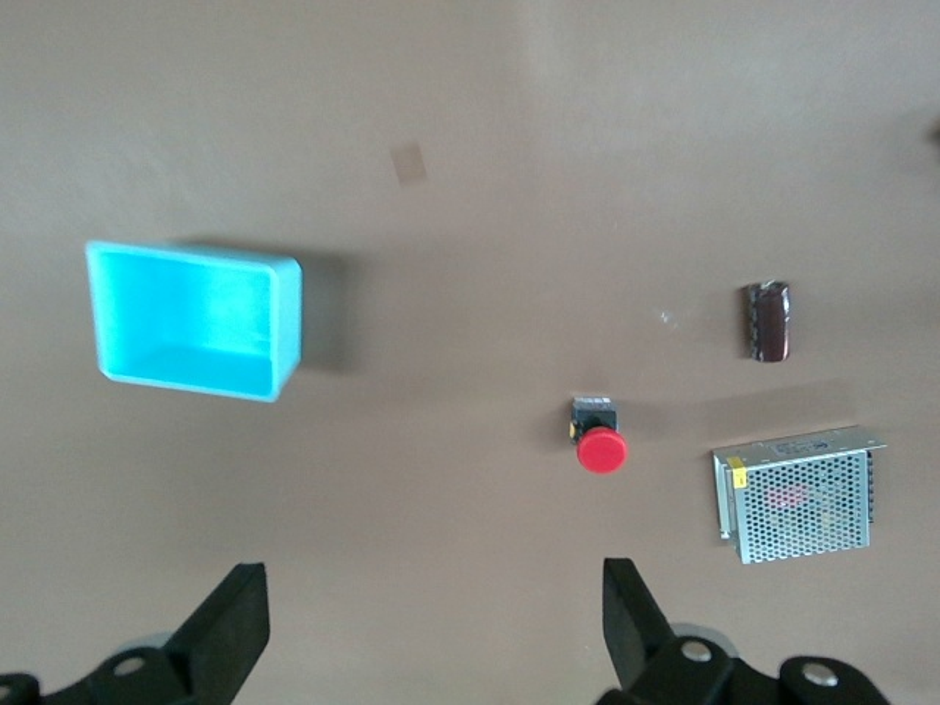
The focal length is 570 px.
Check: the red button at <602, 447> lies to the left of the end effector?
no
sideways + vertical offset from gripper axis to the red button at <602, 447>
Move the gripper 10.8 cm right and 3.0 cm down.
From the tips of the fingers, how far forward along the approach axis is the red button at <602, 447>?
Something like 27.2 cm.
